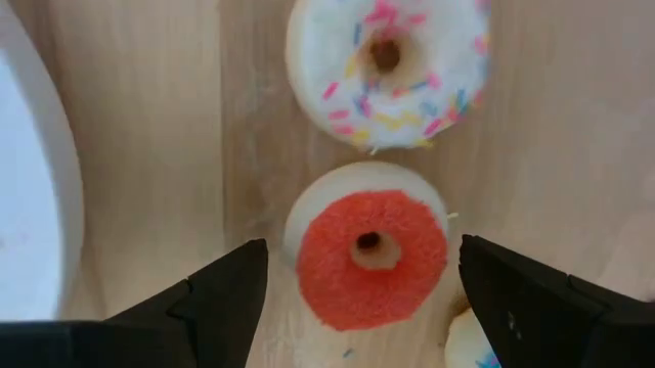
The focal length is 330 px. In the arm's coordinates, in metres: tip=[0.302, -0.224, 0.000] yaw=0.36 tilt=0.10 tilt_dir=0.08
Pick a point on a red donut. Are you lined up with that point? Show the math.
Red donut: pixel (373, 259)
Going straight down, the gripper lands at: (360, 245)
Gap right in the picture ≈ 0.001 m
Gap up in the picture ≈ 0.003 m
Picture right, in the arm's axes = (cos(yaw), sin(yaw)) = (cos(0.36), sin(0.36)) = (0.936, 0.352)
Picture up, in the arm's axes = (-sin(yaw), cos(yaw)) = (-0.352, 0.936)
Move = gap right × picture right + gap up × picture up = 0.001 × (0.936, 0.352) + 0.003 × (-0.352, 0.936) = (0.000, 0.003) m
Target = tip + move = (0.302, -0.224) + (0.000, 0.003) = (0.302, -0.221) m
Distance to move = √(0.000² + 0.003²) = 0.003 m
Lined up (within 0.02 m)? 0.003 < 0.02, so yes
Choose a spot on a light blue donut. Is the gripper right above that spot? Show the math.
Light blue donut: pixel (473, 342)
Going straight down, the gripper lands at: (360, 245)
Gap right in the picture ≈ 0.041 m
Gap up in the picture ≈ -0.039 m
Picture right, in the arm's axes = (cos(yaw), sin(yaw)) = (cos(0.36), sin(0.36)) = (0.936, 0.352)
Picture up, in the arm's axes = (-sin(yaw), cos(yaw)) = (-0.352, 0.936)
Move = gap right × picture right + gap up × picture up = 0.041 × (0.936, 0.352) + (-0.039) × (-0.352, 0.936) = (0.052, -0.022) m
Target = tip + move = (0.302, -0.224) + (0.052, -0.022) = (0.354, -0.246) m
Distance to move = √(0.052² + (-0.022)²) = 0.056 m
Lined up (within 0.02 m)? 0.056 ≥ 0.02, so no
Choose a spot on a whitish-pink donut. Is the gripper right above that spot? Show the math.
Whitish-pink donut: pixel (387, 70)
Going straight down, the gripper lands at: (360, 245)
Gap right in the picture ≈ 0.005 m
Gap up in the picture ≈ 0.055 m
Picture right, in the arm's axes = (cos(yaw), sin(yaw)) = (cos(0.36), sin(0.36)) = (0.936, 0.352)
Picture up, in the arm's axes = (-sin(yaw), cos(yaw)) = (-0.352, 0.936)
Move = gap right × picture right + gap up × picture up = 0.005 × (0.936, 0.352) + 0.055 × (-0.352, 0.936) = (-0.015, 0.053) m
Target = tip + move = (0.302, -0.224) + (-0.015, 0.053) = (0.287, -0.171) m
Distance to move = √((-0.015)² + 0.053²) = 0.055 m
Lined up (within 0.02 m)? 0.055 ≥ 0.02, so no
